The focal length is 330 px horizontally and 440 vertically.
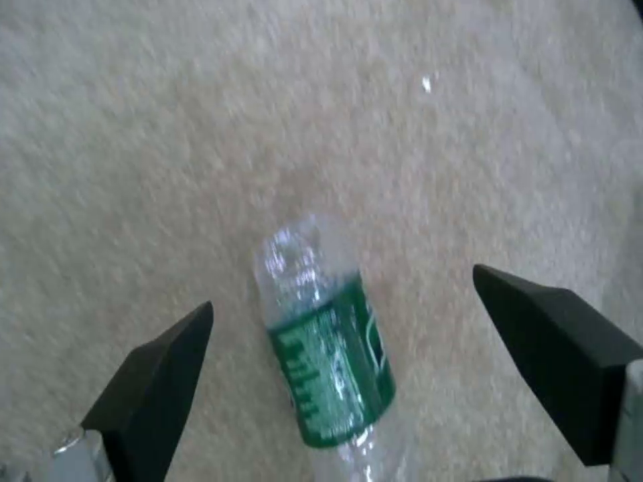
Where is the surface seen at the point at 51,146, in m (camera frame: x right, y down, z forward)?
(-0.143, -0.035, 0.172)

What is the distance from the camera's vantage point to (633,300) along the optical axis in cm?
34.7

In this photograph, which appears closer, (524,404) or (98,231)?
(98,231)

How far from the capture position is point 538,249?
306 mm

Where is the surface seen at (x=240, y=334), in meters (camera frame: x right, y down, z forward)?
(-0.046, 0.043, 0.190)

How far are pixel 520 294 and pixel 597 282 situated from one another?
31.9 cm

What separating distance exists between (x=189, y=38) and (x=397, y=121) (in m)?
0.162

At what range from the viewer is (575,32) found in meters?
0.418

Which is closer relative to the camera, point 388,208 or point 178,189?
point 178,189

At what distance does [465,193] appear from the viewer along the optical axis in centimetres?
28.4

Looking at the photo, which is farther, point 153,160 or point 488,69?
point 488,69

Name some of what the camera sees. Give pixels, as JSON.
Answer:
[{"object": "clear bottle", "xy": [325, 341]}]

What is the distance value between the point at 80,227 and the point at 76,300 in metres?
0.028

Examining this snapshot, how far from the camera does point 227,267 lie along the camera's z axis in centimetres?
19.4

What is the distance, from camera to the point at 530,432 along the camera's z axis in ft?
0.845

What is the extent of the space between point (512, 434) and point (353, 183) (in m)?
0.189

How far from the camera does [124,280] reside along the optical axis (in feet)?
0.567

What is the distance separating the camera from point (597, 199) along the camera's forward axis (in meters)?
0.361
